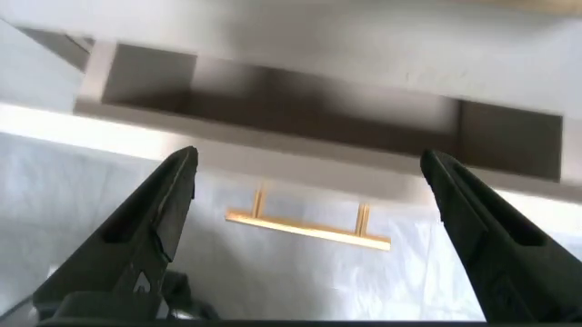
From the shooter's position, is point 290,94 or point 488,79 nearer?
point 488,79

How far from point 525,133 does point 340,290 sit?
57.1 cm

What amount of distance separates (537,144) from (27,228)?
3.414 ft

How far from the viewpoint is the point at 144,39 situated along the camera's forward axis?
0.182 meters

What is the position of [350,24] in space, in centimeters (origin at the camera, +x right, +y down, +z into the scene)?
(2.8, -6.3, 13.6)

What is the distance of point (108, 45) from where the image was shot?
21.7 centimetres

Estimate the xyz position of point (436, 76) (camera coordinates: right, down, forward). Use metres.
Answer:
(0.084, -0.049, 0.169)

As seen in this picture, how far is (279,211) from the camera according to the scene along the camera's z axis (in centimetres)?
75.2

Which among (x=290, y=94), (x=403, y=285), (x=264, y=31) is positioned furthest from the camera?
(x=403, y=285)

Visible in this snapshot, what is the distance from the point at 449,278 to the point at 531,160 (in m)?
0.581

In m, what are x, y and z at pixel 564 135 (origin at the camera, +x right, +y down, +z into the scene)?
(0.191, -0.018, 0.204)

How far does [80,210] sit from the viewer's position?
0.767 metres

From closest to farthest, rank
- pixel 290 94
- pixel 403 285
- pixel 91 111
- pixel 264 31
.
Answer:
1. pixel 264 31
2. pixel 91 111
3. pixel 290 94
4. pixel 403 285

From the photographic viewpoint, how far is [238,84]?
340 millimetres

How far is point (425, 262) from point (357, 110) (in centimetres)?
51.9

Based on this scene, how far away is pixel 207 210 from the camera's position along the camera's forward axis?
0.752m

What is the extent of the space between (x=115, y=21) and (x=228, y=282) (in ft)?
2.185

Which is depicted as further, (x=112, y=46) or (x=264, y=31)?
(x=112, y=46)

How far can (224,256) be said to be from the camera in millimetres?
726

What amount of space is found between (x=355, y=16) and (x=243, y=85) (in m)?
0.225

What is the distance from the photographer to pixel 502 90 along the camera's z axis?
0.170 m

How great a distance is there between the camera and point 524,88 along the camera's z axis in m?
0.164

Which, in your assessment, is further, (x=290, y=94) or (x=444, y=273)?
(x=444, y=273)
